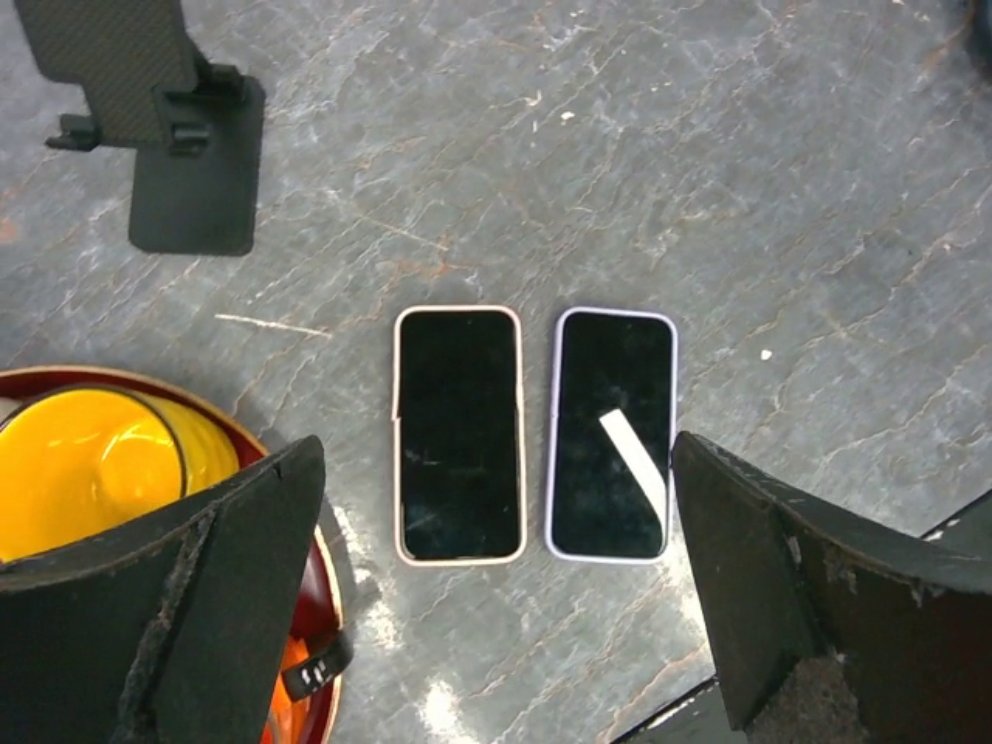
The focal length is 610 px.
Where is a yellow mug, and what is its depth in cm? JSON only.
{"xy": [95, 458], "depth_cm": 32.6}
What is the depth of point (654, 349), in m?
0.372
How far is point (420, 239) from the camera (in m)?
0.379
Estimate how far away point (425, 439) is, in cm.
35.3
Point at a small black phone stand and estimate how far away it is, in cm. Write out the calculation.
Location: (211, 104)
Edges: (61, 127), (261, 127)
Size in pixels = 261 − 61 = 200 px
True size ≈ 11.1 cm
Distance = focal length × true size ÷ size in pixels = 610 × 11.1 ÷ 200 = 33.9 cm
